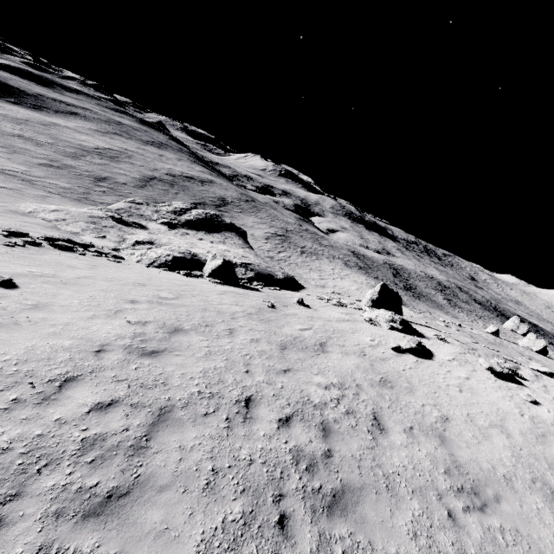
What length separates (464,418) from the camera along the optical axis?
9.86m

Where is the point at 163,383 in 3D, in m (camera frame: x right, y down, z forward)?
(-2.85, 2.66, 6.94)

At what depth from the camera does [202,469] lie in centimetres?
521

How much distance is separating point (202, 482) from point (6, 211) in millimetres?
28421

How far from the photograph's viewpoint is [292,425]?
705cm

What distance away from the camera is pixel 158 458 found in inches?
202

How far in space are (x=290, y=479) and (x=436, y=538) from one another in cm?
314

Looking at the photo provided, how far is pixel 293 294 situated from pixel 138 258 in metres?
12.9

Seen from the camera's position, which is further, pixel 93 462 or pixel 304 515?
pixel 304 515

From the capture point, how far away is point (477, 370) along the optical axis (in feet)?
44.6

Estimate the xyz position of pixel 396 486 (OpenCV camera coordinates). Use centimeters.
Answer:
(276, 485, 643)

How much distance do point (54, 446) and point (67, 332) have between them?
3.86 metres

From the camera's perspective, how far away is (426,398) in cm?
1054

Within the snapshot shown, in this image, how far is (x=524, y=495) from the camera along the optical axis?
24.3ft

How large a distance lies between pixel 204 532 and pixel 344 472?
333cm

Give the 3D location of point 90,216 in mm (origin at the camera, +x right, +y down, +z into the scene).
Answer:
(-18256, -5888, 27109)

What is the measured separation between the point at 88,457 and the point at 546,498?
11213mm

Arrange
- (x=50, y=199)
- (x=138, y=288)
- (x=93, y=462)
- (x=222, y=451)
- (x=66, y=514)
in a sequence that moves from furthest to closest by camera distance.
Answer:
(x=50, y=199) > (x=138, y=288) > (x=222, y=451) > (x=93, y=462) > (x=66, y=514)

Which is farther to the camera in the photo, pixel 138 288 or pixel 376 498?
pixel 138 288

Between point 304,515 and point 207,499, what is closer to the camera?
point 207,499

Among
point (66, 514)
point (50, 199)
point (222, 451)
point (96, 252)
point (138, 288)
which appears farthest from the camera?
point (50, 199)

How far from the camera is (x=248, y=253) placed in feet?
124

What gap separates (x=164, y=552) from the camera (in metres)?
3.91
